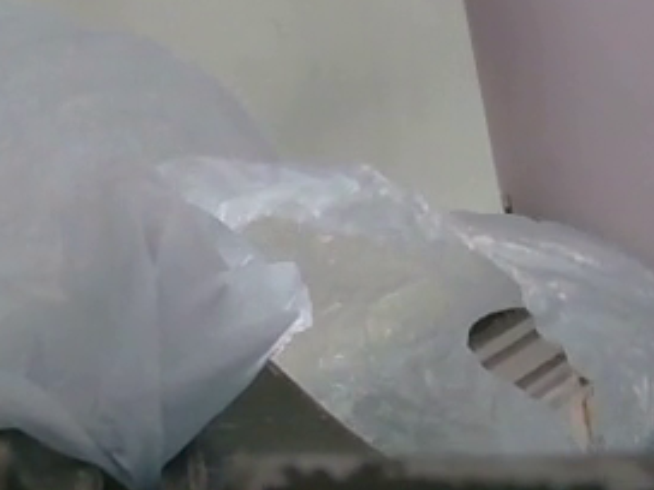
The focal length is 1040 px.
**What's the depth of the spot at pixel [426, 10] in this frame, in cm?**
76.7

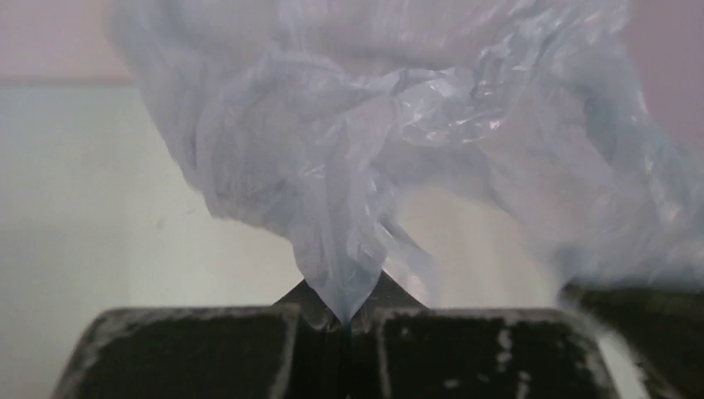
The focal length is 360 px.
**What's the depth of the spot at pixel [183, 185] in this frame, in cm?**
57.1

